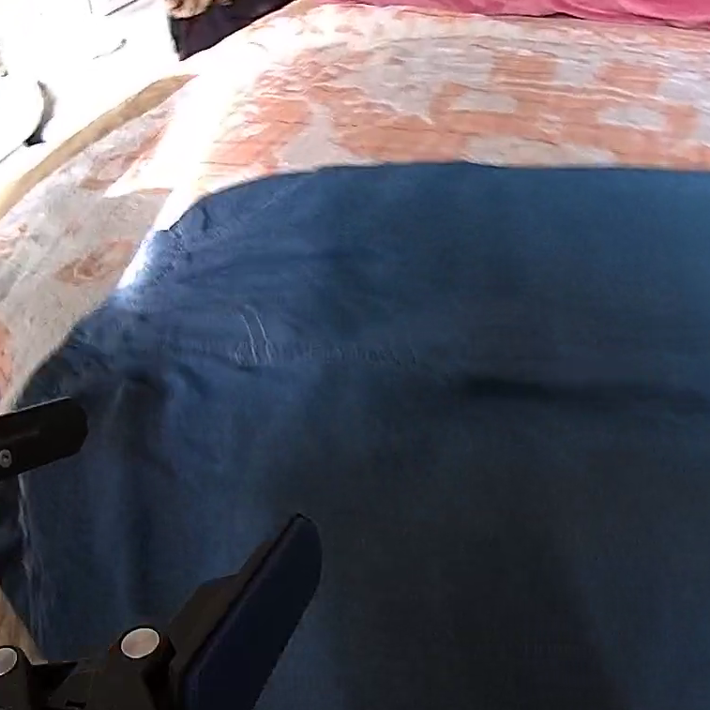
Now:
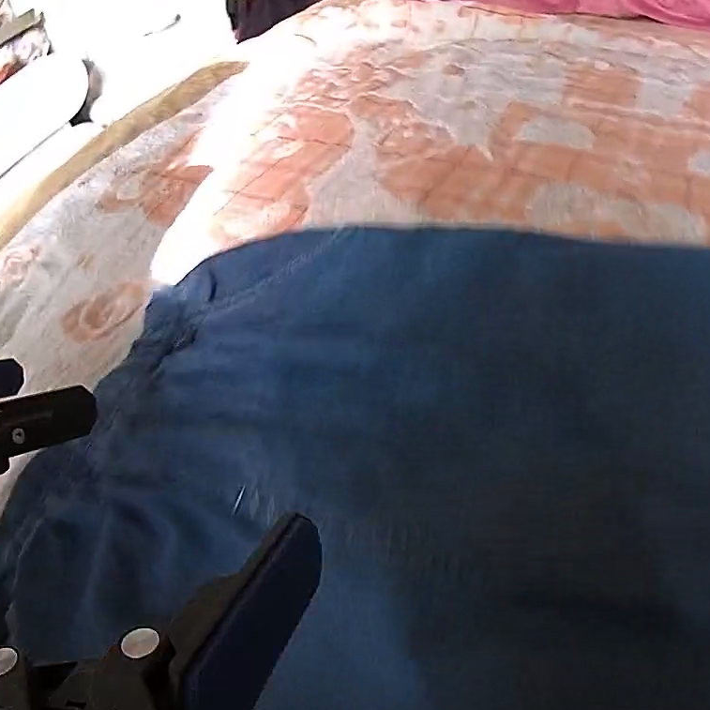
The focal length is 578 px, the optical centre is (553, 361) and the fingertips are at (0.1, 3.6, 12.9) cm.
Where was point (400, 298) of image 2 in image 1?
[366, 209]
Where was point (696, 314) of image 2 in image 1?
[603, 208]
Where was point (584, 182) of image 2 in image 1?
[511, 134]
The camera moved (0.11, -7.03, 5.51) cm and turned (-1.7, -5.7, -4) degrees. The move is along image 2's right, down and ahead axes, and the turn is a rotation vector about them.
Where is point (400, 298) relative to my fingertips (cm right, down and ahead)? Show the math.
Same point in image 1: (366, 209)
Lens distortion: too large to triangulate
Estimated depth ≈ 25.1 cm
Right of the camera ≈ -6.8 cm
Down from the camera ≈ -2.8 cm
Offset = (right, down, depth) − fingertips = (-6.8, -2.8, 25.1) − (0.1, 3.6, 12.9) = (-6.9, -6.4, 12.2) cm
Between the fingers? no
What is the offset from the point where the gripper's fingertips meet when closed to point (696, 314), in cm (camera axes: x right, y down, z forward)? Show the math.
Same point in image 1: (603, 208)
Lens distortion: small
Corrected for the turn = (603, 208) rotated by (1.7, 5.7, 4) degrees = (674, 193)
Parallax in y = 193 − 314 = -121 px
Pixels from centre = 193 − 361 = -168 px
Depth = (focal length × move down − pixels from centre × move ahead) ÷ parallax = (578 × (-7.03) − (-168) × 5.51) ÷ (-121) = (-4063.34 − (-925.68)) ÷ (-121) = -3137.66 ÷ (-121) = 25.9 cm
Right of the camera = (x − centre x) × depth ÷ focal length = (696 − 553) × 25.9 ÷ 578 = 6.4 cm
Down from the camera = (y − centre y) × depth ÷ focal length = (314 − 361) × 25.9 ÷ 578 = -2.1 cm
Offset = (right, down, depth) − fingertips = (6.4, -2.1, 25.9) − (0.1, 3.6, 12.9) = (6.3, -5.7, 13.0) cm
Between the fingers? no
